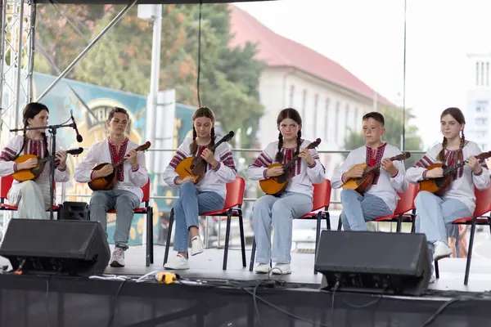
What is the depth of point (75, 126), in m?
6.677
